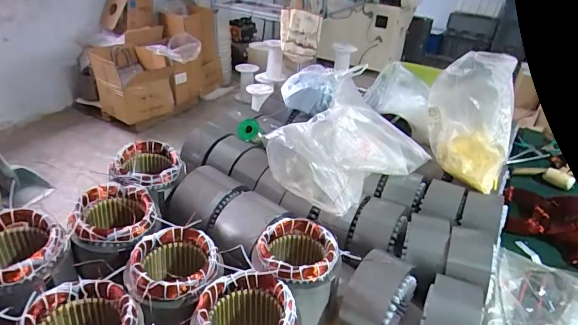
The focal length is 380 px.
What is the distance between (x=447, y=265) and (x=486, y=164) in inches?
12.98

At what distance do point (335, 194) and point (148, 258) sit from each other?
35.1cm

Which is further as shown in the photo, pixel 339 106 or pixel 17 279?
pixel 339 106

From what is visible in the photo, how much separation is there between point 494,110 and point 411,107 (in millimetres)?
246

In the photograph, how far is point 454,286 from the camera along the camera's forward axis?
0.627 meters

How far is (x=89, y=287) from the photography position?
563mm

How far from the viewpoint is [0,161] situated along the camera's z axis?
2.060m

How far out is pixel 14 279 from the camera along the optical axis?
566 mm

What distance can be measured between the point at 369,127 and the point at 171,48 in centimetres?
215.1

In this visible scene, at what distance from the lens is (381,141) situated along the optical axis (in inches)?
35.33

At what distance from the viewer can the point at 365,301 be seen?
638 mm

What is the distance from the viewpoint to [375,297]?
0.631m

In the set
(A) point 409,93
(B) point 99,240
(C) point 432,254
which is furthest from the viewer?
(A) point 409,93

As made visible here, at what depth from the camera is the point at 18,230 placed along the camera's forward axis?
66.1 cm

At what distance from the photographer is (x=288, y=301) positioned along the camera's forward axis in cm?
55.9

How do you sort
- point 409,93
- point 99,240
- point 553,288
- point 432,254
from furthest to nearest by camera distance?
point 409,93 > point 553,288 > point 432,254 > point 99,240

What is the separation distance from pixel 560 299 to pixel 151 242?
811 mm

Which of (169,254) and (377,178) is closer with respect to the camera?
(169,254)

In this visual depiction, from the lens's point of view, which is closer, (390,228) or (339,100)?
(390,228)

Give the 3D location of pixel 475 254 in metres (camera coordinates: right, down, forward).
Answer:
(0.346, 0.172, 0.716)

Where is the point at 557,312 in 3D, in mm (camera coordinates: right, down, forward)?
(532, 297, 762)

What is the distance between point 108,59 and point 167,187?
205.1cm

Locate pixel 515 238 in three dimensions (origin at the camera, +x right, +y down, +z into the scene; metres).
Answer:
(0.563, 0.188, 0.955)
